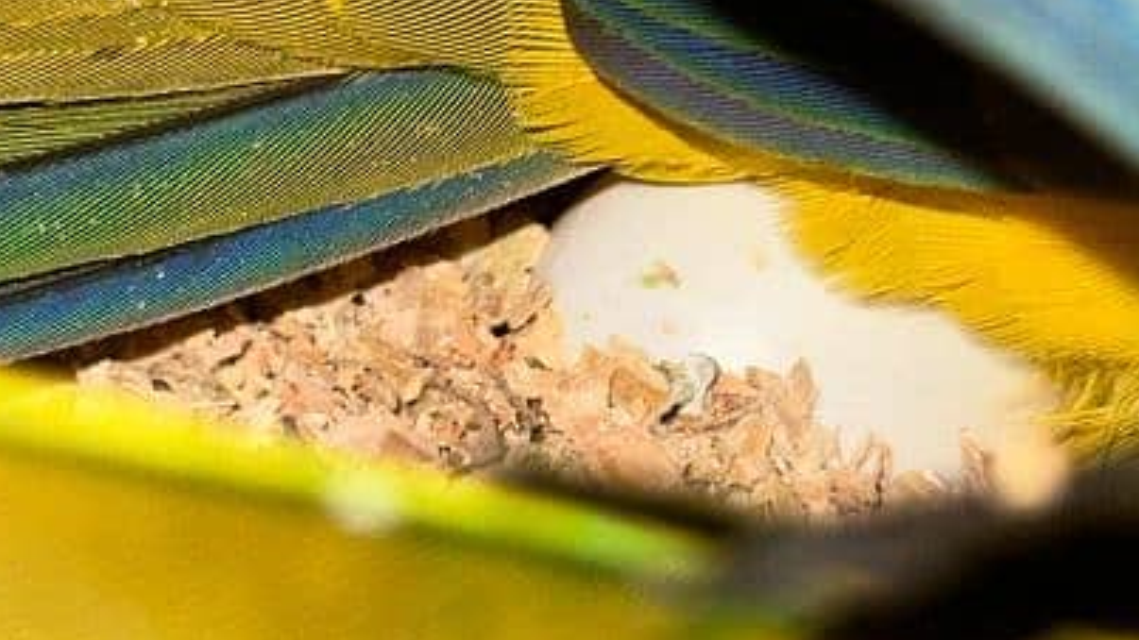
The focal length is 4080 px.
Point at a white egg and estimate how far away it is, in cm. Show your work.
Position in the image: (780, 318)
Edges: (559, 222), (1041, 437)
Span in the image = sqrt((1041 - 559)^2 + (437 - 222)^2) = 528 px
Real span: about 2.5 cm
Distance = focal length * real span / span in the image = 4080 * 2.5 / 528 = 19.3 cm
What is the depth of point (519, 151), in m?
0.190
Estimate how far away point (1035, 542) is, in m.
0.124
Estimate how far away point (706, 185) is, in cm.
19.0
